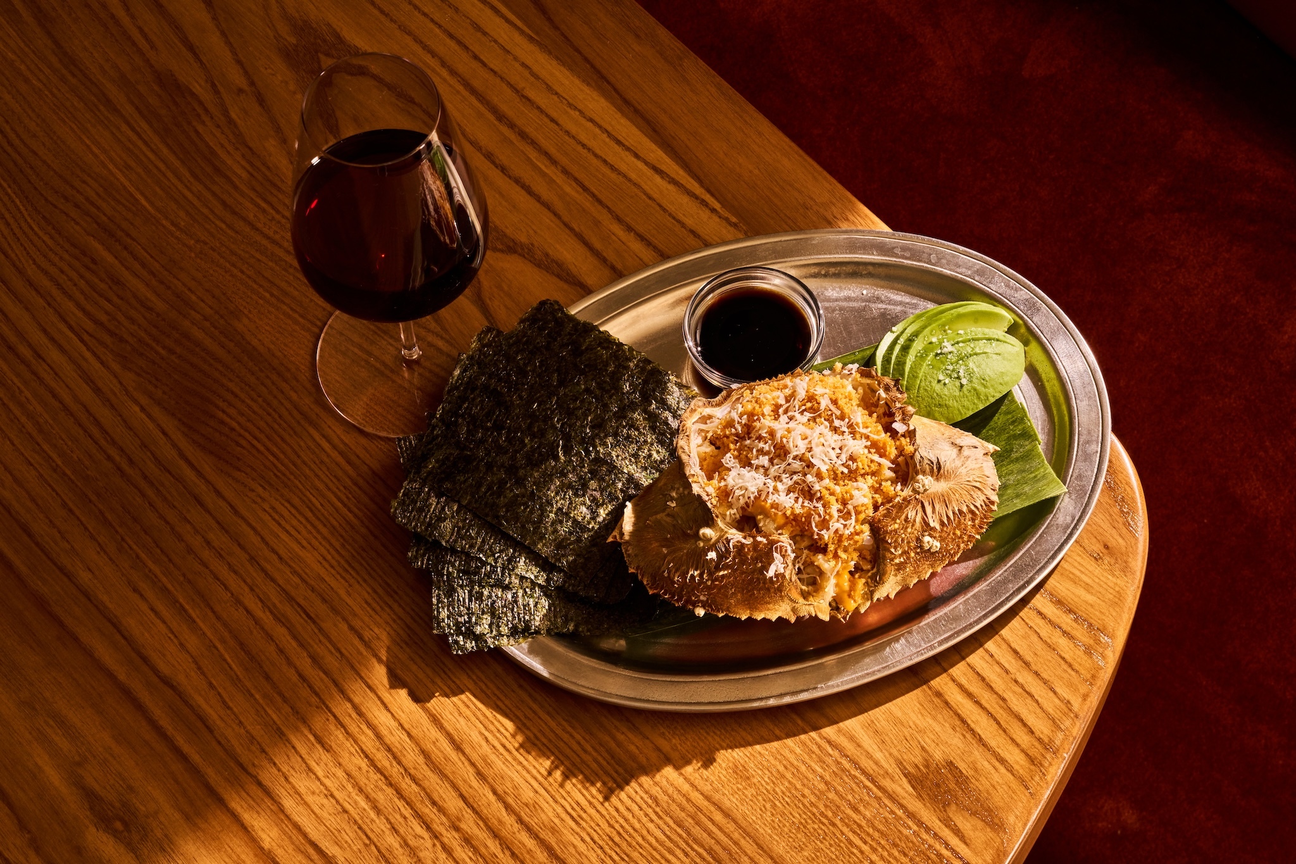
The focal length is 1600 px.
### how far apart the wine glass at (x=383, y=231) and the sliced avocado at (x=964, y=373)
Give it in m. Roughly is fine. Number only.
0.29

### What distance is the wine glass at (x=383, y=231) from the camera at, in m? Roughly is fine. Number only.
0.70

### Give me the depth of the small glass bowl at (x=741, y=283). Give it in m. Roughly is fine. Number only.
0.82

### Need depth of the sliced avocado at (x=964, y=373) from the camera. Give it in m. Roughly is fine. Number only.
0.79

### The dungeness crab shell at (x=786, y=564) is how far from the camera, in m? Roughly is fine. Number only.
0.72

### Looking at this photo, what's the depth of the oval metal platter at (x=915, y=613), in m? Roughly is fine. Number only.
0.77

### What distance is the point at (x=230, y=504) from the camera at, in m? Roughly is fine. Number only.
0.81

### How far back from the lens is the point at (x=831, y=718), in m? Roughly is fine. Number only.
0.77

